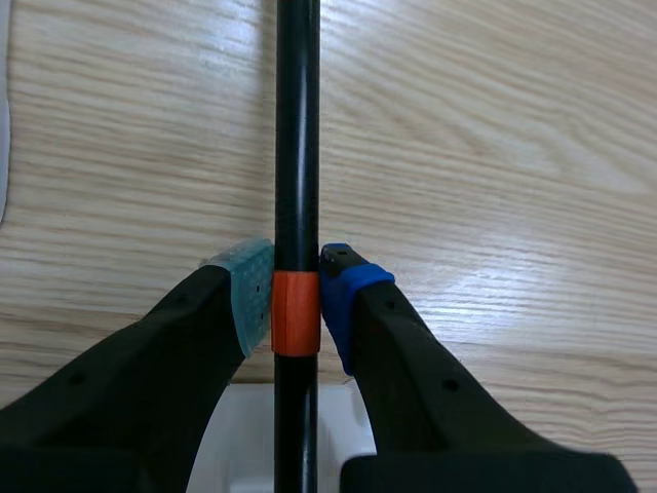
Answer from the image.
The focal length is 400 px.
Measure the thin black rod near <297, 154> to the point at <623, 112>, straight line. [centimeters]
In the real scene, the thin black rod near <297, 154> and the point at <623, 112> are separated by 16.6 cm, point to point.
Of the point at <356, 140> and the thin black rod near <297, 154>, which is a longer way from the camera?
Of the pair the point at <356, 140> and the thin black rod near <297, 154>, the one farther out is the point at <356, 140>.
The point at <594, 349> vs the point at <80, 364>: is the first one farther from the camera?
yes
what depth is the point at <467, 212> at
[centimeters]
From the lens, the point at <467, 212> is about 16.7 cm away.
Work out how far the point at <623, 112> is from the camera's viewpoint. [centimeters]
The camera is separated from the point at <623, 112> by 18.3 cm.
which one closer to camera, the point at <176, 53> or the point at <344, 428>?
In the comparison between the point at <176, 53> and the point at <344, 428>, the closer to the camera is the point at <176, 53>.
